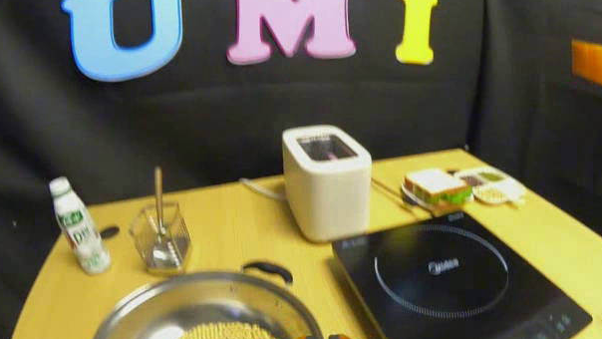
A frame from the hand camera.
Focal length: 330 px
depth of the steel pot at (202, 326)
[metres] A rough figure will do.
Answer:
0.39 m
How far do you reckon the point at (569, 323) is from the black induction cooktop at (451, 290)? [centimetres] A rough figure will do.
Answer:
19 cm
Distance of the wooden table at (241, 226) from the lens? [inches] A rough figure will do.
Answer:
26 in
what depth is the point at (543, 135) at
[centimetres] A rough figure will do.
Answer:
81 cm
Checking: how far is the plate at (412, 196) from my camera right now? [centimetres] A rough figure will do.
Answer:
69 cm
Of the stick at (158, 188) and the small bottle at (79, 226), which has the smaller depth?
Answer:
the small bottle
